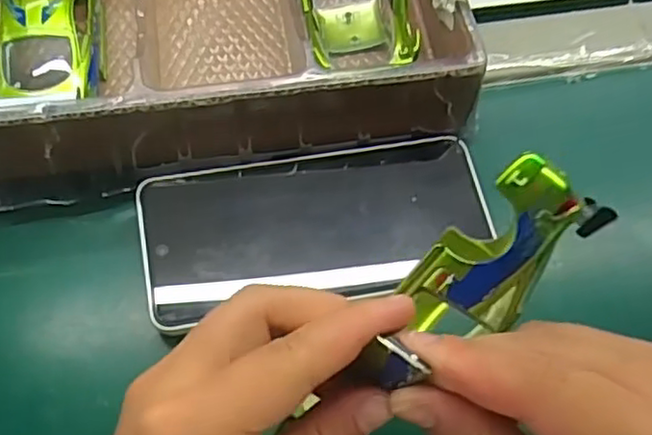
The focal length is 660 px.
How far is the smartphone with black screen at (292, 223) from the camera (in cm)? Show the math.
Endpoints: (142, 259), (487, 207)
Real size ≈ 16.7 cm
Size in the image = √((487 - 142)² + (259 - 207)²) = 349 px
Distance = focal length × real size / size in the image = 660 × 16.7 / 349 = 31.6 cm
